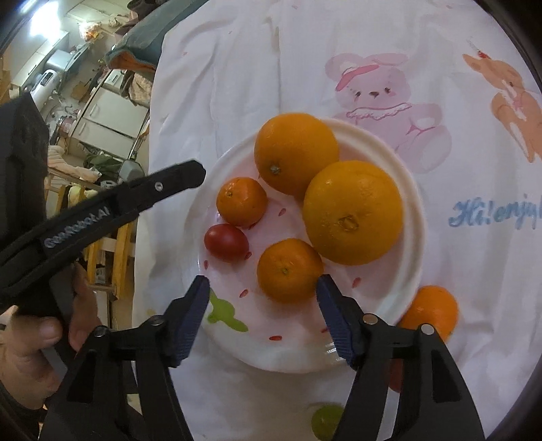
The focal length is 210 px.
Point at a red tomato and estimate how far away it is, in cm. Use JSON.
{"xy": [224, 241], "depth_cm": 16.7}
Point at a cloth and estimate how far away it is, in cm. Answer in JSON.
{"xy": [240, 63], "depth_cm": 23.8}
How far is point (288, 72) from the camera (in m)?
0.180
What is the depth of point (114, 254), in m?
1.239
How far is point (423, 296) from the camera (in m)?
0.085
